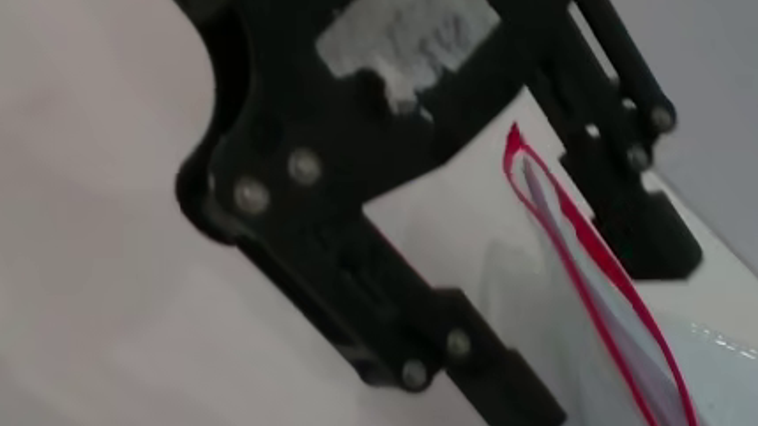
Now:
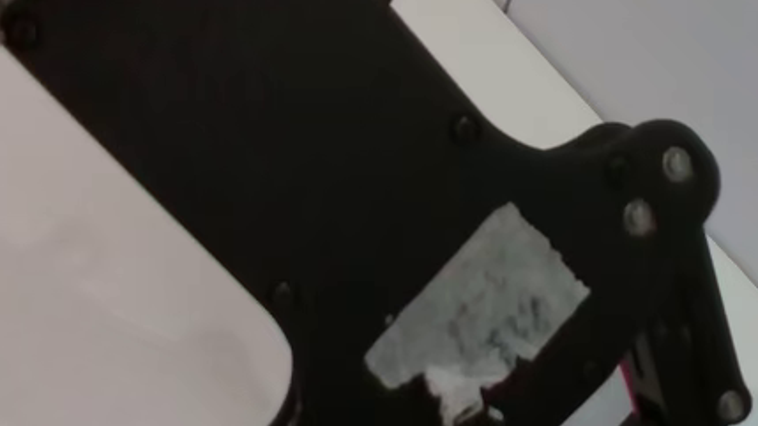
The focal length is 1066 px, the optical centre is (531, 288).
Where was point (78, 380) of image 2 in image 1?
[19, 322]
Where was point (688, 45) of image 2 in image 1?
out of view
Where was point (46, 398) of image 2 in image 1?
out of view
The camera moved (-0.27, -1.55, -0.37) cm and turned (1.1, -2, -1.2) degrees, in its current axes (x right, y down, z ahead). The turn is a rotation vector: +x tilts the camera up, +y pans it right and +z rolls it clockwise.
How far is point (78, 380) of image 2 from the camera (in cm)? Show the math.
Same point in image 1: (19, 322)
Lens distortion: small
Corrected for the turn = (19, 322) rotated by (-1.1, 2, 1.2) degrees = (63, 332)
Shift in y = 332 − 380 = -48 px
Pixels from centre = 332 − 288 = 44 px
Depth = (focal length × move down − pixels from centre × move ahead) / shift = (1066 × (-1.55) − 44 × (-0.37)) / (-48) = (-1652.3 − (-16.28)) / (-48) = -1636.02 / (-48) = 34.1 cm
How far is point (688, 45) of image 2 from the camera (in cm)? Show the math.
Same point in image 1: out of view, so can't triangulate
Depth by eye ≈ 52.3 cm
